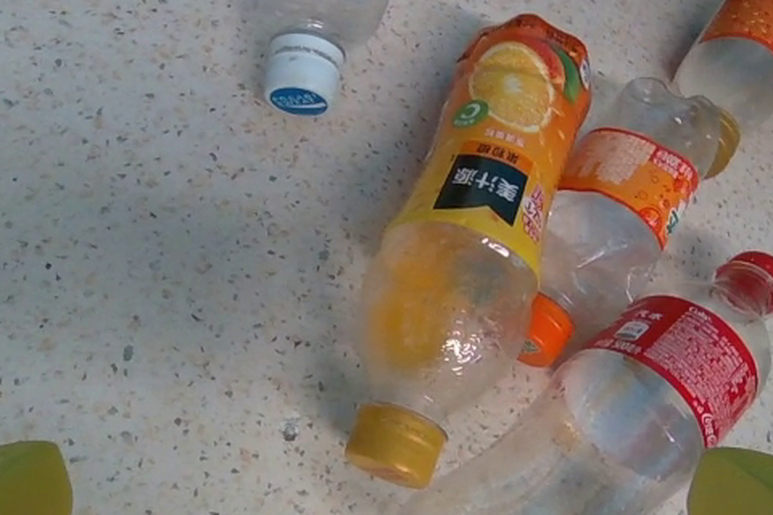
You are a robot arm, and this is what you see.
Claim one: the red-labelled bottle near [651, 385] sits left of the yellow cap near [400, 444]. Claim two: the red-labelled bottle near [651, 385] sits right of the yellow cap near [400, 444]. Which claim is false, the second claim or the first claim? The first claim
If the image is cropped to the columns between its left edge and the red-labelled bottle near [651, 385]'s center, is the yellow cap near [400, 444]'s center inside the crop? Yes
